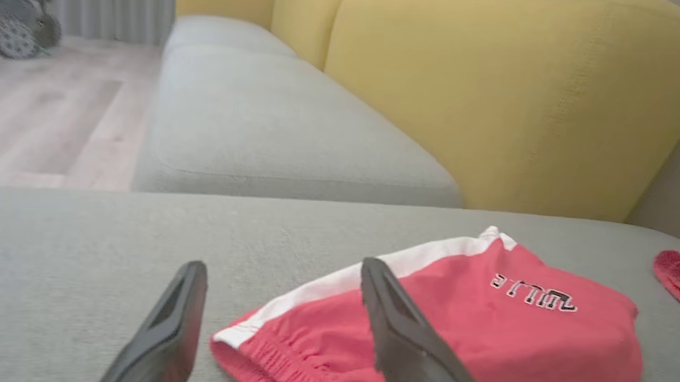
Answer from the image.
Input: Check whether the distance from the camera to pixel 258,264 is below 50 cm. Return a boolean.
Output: True
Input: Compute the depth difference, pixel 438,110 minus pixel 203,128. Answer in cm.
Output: 26.2 cm
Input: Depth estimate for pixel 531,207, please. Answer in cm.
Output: 73.9 cm
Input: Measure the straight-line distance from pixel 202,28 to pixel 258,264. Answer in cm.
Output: 183.8 cm
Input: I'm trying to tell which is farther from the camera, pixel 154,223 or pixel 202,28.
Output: Pixel 202,28
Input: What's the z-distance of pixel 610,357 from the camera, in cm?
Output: 24.4 cm
